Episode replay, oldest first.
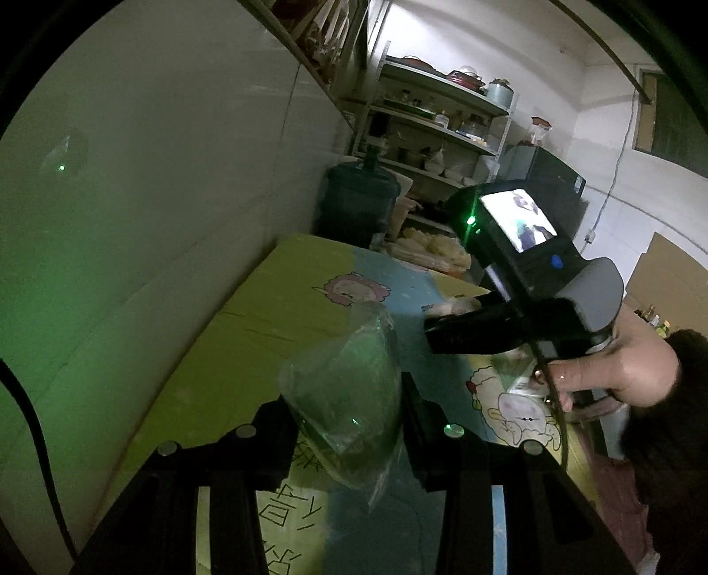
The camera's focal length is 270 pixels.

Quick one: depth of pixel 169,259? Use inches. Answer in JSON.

{"value_in": 5.6}

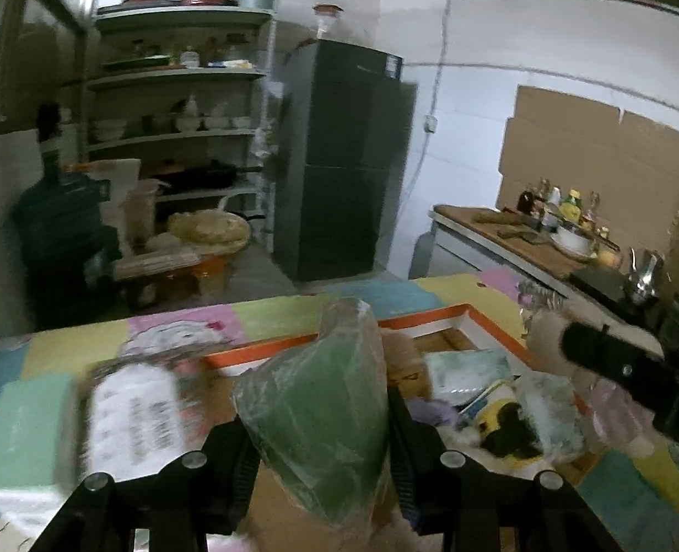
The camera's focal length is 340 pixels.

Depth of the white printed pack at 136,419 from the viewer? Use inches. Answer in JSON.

{"value_in": 6.0}

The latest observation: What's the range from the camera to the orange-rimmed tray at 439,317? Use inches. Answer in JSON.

{"value_in": 14.2}

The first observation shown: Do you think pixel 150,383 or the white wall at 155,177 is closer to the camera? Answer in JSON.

{"value": "white wall at 155,177"}

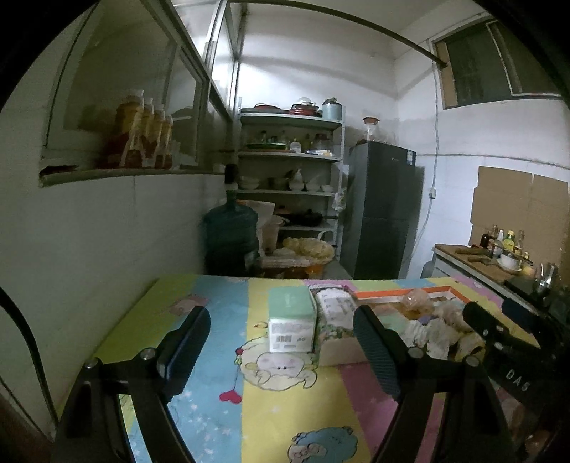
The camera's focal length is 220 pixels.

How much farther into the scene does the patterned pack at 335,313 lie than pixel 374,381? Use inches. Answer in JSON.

{"value_in": 2.4}

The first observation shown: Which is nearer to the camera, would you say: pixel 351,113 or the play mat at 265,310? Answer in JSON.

{"value": "play mat at 265,310"}

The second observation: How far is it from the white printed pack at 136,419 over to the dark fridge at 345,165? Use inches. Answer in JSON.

{"value_in": 74.6}

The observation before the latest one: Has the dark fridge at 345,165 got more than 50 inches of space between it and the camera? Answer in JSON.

{"value": true}

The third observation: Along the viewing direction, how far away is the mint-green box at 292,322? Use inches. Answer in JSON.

{"value_in": 11.0}

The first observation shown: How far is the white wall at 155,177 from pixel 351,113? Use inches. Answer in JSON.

{"value_in": 54.7}

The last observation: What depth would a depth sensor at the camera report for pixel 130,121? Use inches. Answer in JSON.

{"value_in": 12.1}

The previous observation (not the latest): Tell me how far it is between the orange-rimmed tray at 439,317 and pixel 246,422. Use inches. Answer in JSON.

{"value_in": 12.2}

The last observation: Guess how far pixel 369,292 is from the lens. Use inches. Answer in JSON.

{"value_in": 16.2}

